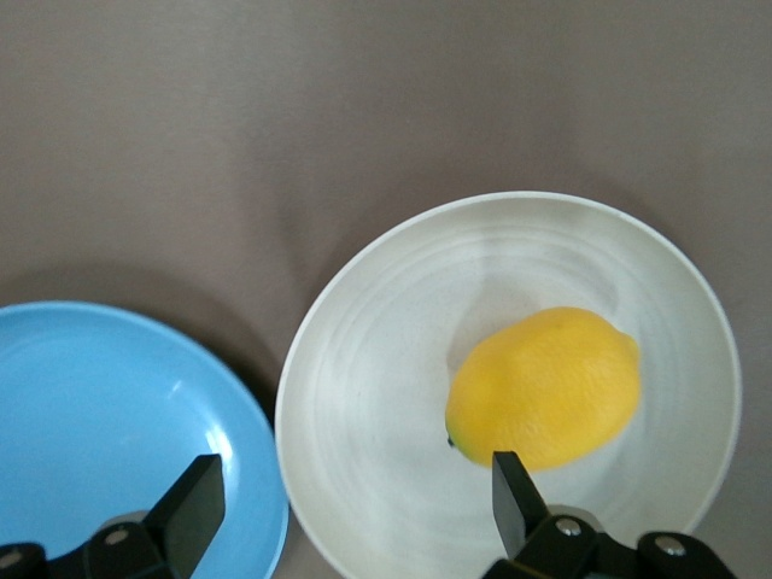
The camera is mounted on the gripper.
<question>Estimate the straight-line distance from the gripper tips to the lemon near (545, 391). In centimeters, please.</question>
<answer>8 cm from the fingertips.</answer>
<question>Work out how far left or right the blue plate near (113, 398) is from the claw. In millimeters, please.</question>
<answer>That's 127 mm left.</answer>
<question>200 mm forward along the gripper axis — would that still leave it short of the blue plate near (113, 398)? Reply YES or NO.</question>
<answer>NO</answer>
